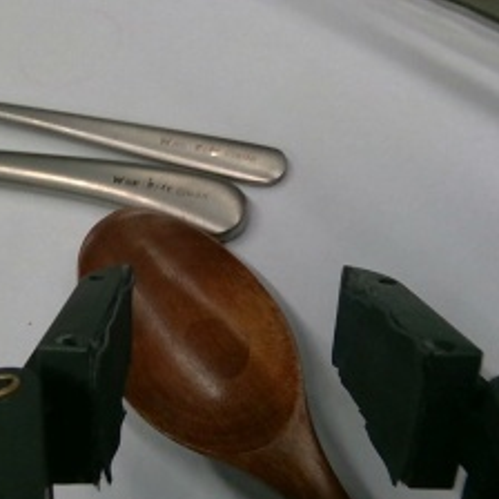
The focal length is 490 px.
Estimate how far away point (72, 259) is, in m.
0.138
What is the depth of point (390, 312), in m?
0.076
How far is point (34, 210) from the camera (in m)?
0.147
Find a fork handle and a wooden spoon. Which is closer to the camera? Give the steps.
Fork handle: pixel (250, 163), depth: about 13.9 cm
Wooden spoon: pixel (214, 377), depth: about 9.3 cm
Comparison: 9.3 < 13.9
Closer: wooden spoon
